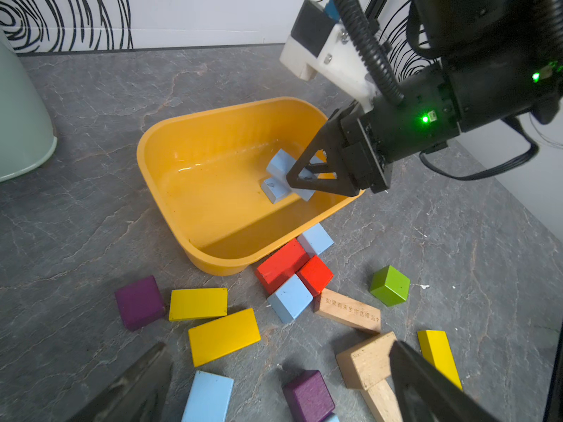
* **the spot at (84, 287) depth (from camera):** 8.1 inches
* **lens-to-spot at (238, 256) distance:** 10.2 inches
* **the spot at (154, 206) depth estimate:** 10.2 inches
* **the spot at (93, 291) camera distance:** 8.1 inches
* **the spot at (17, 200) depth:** 8.6 inches
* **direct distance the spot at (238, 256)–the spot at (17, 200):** 8.4 inches
